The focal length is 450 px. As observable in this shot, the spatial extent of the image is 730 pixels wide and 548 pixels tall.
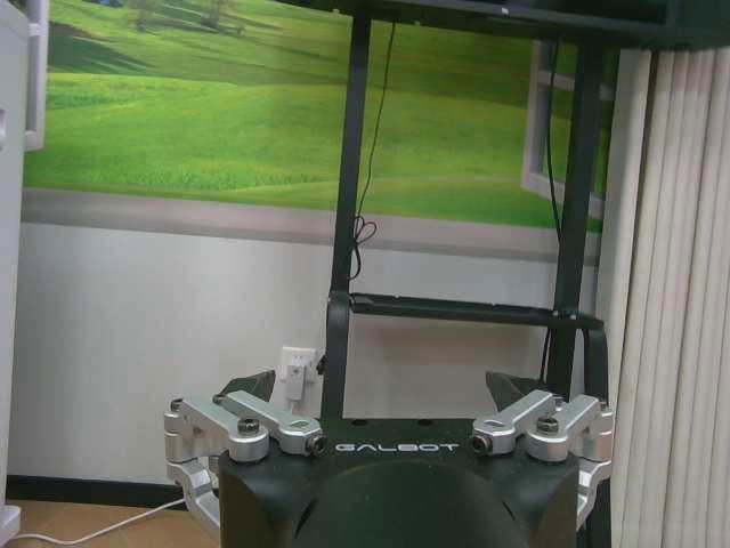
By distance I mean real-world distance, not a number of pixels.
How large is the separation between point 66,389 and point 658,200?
1461 mm

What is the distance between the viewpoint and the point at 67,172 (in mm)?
1071

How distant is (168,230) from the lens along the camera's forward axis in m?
1.086

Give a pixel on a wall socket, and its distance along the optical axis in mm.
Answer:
[298,368], 1082 mm

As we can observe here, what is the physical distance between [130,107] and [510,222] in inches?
38.06

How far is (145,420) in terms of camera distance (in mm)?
1109

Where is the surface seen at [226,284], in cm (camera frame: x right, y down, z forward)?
(-32.5, 1.8, 109.7)

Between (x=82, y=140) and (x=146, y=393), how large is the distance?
2.080 feet

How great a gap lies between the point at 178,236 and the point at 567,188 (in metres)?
0.926

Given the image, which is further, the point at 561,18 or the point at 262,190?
the point at 262,190

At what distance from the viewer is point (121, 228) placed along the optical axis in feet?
3.551

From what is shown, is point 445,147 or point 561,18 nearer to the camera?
point 561,18

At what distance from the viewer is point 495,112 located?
1095mm

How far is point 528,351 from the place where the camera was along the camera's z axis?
1.130 metres

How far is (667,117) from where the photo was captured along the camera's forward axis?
0.968 meters

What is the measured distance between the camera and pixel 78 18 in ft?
3.459

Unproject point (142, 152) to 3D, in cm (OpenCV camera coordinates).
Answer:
(-52.4, -30.3, 107.4)
